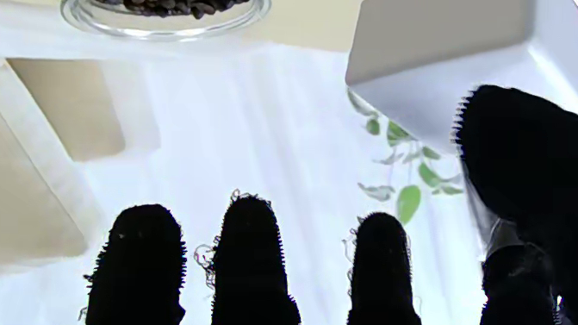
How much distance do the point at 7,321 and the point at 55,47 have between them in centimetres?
28.4

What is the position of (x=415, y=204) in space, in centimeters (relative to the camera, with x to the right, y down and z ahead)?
(29.6, 9.9, 107.2)

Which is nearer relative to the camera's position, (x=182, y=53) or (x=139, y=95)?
(x=139, y=95)

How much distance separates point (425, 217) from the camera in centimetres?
109.1

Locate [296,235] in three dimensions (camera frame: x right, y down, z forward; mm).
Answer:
(17, 116, 773)

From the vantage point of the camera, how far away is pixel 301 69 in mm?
882

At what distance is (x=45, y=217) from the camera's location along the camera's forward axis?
0.515 metres

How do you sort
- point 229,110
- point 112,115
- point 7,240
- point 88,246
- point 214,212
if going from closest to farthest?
1. point 7,240
2. point 88,246
3. point 112,115
4. point 214,212
5. point 229,110

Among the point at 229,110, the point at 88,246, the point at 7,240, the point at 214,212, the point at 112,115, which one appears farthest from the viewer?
the point at 229,110

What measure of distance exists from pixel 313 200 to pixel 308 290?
0.149 m

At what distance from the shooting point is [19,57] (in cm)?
54.0

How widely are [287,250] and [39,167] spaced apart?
35.7 centimetres

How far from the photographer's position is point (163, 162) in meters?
0.628

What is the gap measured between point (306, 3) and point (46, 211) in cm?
40.2

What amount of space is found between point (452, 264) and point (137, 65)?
857 millimetres

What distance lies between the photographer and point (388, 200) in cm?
100.2

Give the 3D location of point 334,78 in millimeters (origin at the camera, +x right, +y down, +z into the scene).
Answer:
(96, -173, 960)

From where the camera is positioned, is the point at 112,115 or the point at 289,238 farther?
the point at 289,238

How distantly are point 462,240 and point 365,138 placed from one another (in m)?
0.424

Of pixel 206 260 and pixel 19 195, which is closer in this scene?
pixel 19 195

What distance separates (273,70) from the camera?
824 mm

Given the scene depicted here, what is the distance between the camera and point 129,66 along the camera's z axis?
0.630m

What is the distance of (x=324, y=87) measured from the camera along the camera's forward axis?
926mm
